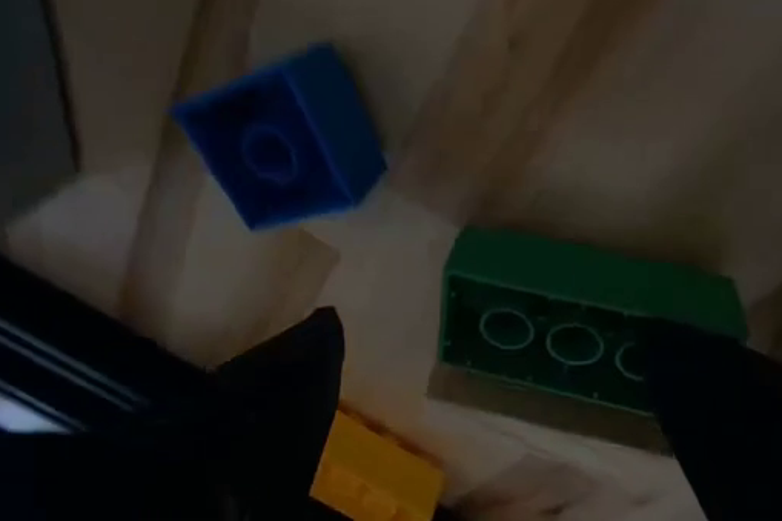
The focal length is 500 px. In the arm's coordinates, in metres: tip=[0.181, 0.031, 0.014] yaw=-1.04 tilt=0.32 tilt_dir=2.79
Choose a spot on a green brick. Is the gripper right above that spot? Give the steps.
Green brick: pixel (552, 303)
Where the gripper would land: (506, 315)
Error right in the picture ≈ 0.010 m
Error up in the picture ≈ 0.002 m
Picture right, in the arm's axes = (cos(yaw), sin(yaw)) = (cos(-1.04), sin(-1.04)) = (0.506, -0.862)
Picture up, in the arm's axes = (-sin(yaw), cos(yaw)) = (0.862, 0.506)
Move = error right × picture right + error up × picture up = 0.010 × (0.506, -0.862) + 0.002 × (0.862, 0.506) = (0.007, -0.008) m
New position = tip + move = (0.181, 0.031) + (0.007, -0.008) = (0.188, 0.023) m
Length of the move = √(0.007² + (-0.008)²) = 0.011 m
Lined up (within 0.02 m)? 0.011 < 0.02, so yes
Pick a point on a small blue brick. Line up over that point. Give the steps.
Small blue brick: pixel (278, 128)
Where the gripper would land: (506, 315)
Error right in the picture ≈ -0.048 m
Error up in the picture ≈ 0.042 m
Picture right, in the arm's axes = (cos(yaw), sin(yaw)) = (cos(-1.04), sin(-1.04)) = (0.506, -0.862)
Picture up, in the arm's axes = (-sin(yaw), cos(yaw)) = (0.862, 0.506)
Move = error right × picture right + error up × picture up = -0.048 × (0.506, -0.862) + 0.042 × (0.862, 0.506) = (0.012, 0.063) m
New position = tip + move = (0.181, 0.031) + (0.012, 0.063) = (0.193, 0.094) m
Length of the move = √(0.012² + 0.063²) = 0.064 m
Lined up before moving (within 0.02 m)? 0.064 ≥ 0.02, so no
